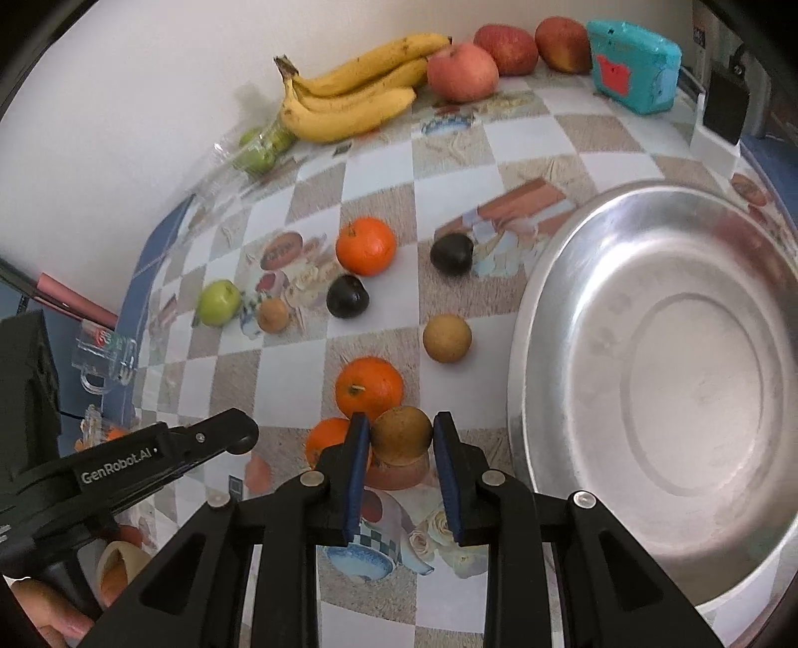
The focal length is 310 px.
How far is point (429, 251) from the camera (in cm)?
19.5
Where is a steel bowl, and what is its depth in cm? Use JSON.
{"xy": [652, 392], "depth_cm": 11.7}
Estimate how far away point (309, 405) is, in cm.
19.6
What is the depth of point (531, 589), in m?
0.041
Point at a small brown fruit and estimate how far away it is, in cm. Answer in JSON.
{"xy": [447, 334], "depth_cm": 15.1}
